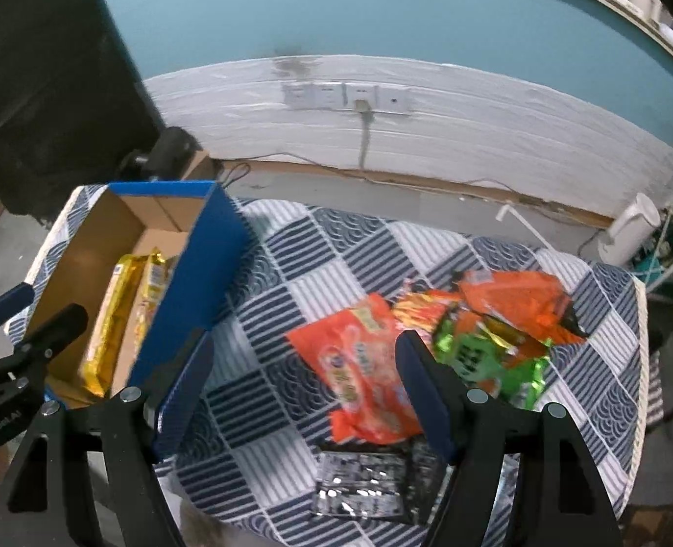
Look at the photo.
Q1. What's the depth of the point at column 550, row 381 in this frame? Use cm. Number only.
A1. 29.1

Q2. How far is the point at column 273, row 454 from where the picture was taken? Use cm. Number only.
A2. 27.3

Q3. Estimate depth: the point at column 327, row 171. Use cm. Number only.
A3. 95.8

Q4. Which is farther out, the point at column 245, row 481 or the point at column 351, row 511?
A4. point at column 245, row 481

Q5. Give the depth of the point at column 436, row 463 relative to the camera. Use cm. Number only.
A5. 24.4

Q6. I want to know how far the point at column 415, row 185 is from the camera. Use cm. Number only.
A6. 91.0

